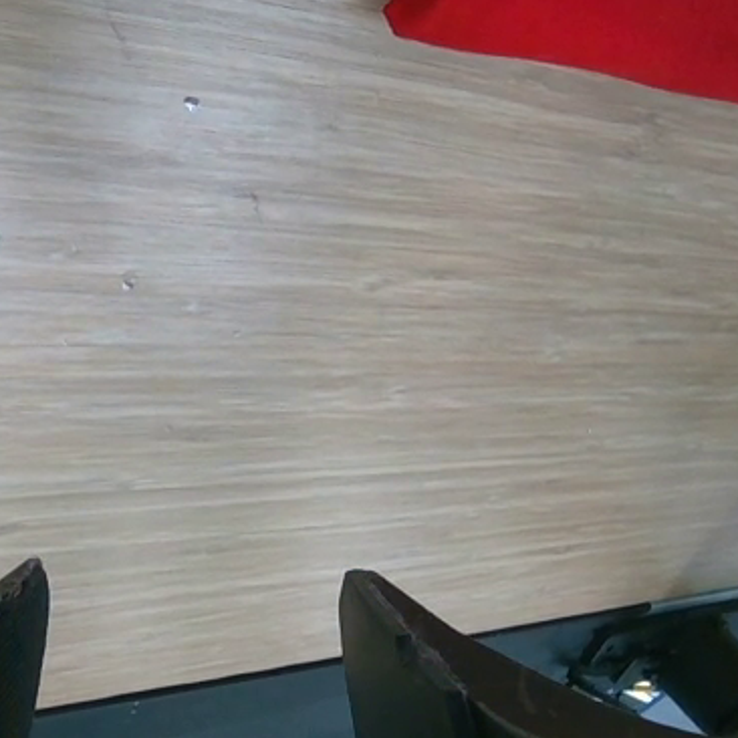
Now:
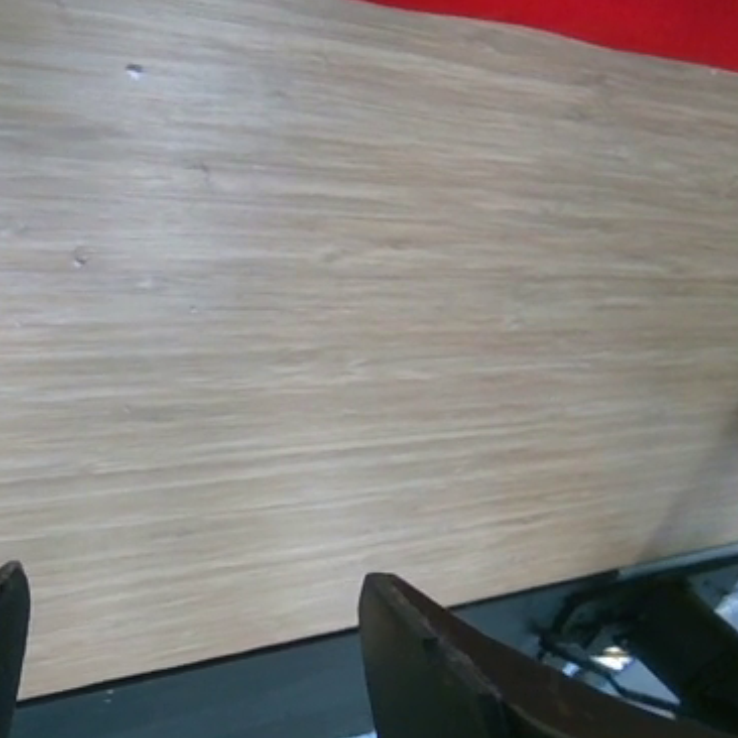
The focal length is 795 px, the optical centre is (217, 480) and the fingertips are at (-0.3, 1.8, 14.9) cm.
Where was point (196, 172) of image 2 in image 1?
[246, 201]
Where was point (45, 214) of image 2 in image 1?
[97, 238]
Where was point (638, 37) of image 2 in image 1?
[690, 79]
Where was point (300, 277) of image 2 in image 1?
[343, 305]
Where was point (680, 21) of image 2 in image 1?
[732, 63]
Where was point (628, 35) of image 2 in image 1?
[680, 76]
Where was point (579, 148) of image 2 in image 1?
[627, 185]
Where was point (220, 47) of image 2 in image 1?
[275, 81]
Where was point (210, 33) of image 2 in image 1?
[266, 68]
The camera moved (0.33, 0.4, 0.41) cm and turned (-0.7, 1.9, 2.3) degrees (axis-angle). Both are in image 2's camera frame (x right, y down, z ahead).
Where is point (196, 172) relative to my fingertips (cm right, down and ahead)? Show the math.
Match in image 1: (246, 201)
Lens distortion: small
With the camera's turn undone = (246, 201) rotated by (0.7, -1.9, -2.3) degrees = (208, 190)
Disparity in y = 190 − 172 = 18 px
Pixels from centre = 190 − 480 = -290 px
Depth = (focal length × move down − pixels from centre × move ahead) ÷ disparity = (795 × 0.4 − (-290) × 0.41) ÷ 18 = (318 − (-118.9)) ÷ 18 = 436.9 ÷ 18 = 24.3 cm
Right of the camera = (x − centre x) × depth ÷ focal length = (196 − 217) × 24.3 ÷ 795 = -0.6 cm
Down from the camera = (y − centre y) × depth ÷ focal length = (172 − 480) × 24.3 ÷ 795 = -9.4 cm
From the fingertips = (right, down, depth) − fingertips = (-0.6, -9.4, 24.3) − (-0.3, 1.8, 14.9) = (-0.3, -11.2, 9.4) cm
Between the fingers? no
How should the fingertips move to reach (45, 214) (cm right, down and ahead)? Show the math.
Match in image 1: (97, 238)
Lens distortion: small
With the camera's turn undone = (97, 238) rotated by (0.7, -1.9, -2.3) degrees = (59, 232)
Disparity in y = 232 − 214 = 18 px
Pixels from centre = 232 − 480 = -248 px
Depth = (focal length × move down − pixels from centre × move ahead) ÷ disparity = (795 × 0.4 − (-248) × 0.41) ÷ 18 = (318 − (-101.68)) ÷ 18 = 419.68 ÷ 18 = 23.3 cm
Right of the camera = (x − centre x) × depth ÷ focal length = (45 − 217) × 23.3 ÷ 795 = -5.0 cm
Down from the camera = (y − centre y) × depth ÷ focal length = (214 − 480) × 23.3 ÷ 795 = -7.8 cm
From the fingertips = (right, down, depth) − fingertips = (-5.0, -7.8, 23.3) − (-0.3, 1.8, 14.9) = (-4.7, -9.6, 8.4) cm
Between the fingers? no
